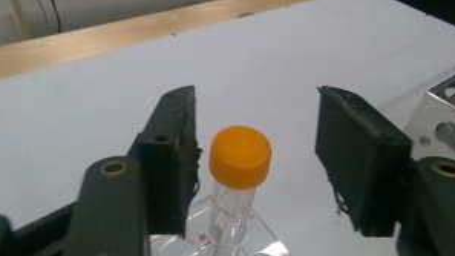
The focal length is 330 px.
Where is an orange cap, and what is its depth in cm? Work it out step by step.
Pixel: (241, 150)
Edges: (240, 126), (240, 189)
Apparent size = 189 - 126 = 63 px
Physical size ≈ 2.2 cm
Distance from the camera = focal length * physical size / apparent size = 330 * 2.2 / 63 = 11.5 cm
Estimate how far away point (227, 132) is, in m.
0.118
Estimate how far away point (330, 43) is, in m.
0.435
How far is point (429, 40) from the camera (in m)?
0.467
